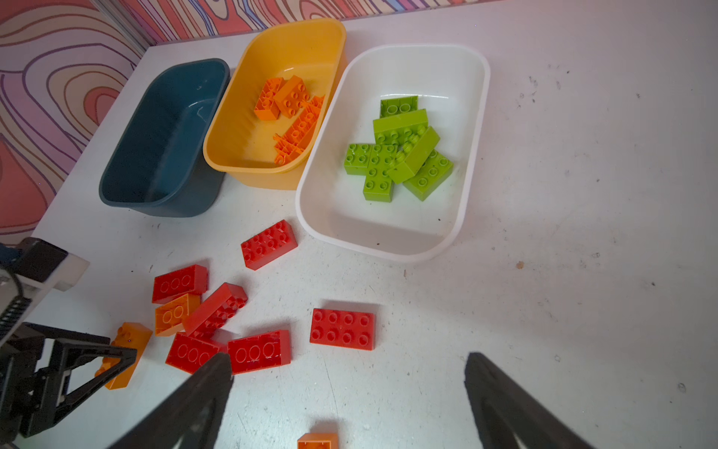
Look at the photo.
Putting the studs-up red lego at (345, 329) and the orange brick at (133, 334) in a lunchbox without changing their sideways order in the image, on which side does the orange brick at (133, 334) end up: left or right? left
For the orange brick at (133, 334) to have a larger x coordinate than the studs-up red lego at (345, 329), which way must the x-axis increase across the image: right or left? left
